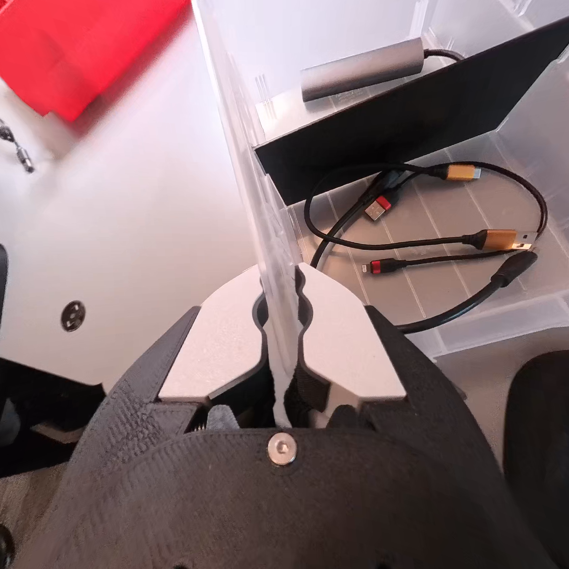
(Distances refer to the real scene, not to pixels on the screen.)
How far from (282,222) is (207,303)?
0.10 metres

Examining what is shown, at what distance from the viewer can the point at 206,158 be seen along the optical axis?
0.27 meters

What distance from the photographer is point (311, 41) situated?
22.2 cm

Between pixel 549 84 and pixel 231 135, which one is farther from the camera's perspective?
pixel 549 84

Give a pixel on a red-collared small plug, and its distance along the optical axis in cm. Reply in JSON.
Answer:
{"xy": [385, 266], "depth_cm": 18.4}

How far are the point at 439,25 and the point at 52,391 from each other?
0.72 metres

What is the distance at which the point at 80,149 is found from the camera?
322 mm

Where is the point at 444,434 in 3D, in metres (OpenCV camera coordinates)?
(0.037, 0.035, 0.055)

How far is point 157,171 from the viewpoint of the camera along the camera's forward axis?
28.0 centimetres

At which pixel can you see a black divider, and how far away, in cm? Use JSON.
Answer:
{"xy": [415, 123], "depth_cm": 16.2}

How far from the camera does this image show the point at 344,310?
9.3 centimetres

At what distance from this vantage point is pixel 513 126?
17.9 centimetres

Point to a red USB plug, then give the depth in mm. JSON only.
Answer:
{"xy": [377, 209], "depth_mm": 193}

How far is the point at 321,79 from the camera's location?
21.9cm

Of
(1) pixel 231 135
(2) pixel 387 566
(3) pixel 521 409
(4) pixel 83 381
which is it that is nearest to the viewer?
(2) pixel 387 566

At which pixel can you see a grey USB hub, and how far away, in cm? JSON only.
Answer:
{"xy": [363, 77], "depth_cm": 21.5}

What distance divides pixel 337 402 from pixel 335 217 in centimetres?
17.2

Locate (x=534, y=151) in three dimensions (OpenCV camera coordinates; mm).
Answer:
(180, -95, 172)

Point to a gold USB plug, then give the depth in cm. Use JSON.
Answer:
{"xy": [500, 243], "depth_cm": 16.3}

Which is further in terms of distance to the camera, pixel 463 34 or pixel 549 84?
pixel 463 34

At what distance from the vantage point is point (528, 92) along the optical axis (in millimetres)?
161

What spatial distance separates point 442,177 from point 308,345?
191 millimetres

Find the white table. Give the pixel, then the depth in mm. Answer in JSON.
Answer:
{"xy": [138, 215], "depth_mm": 271}
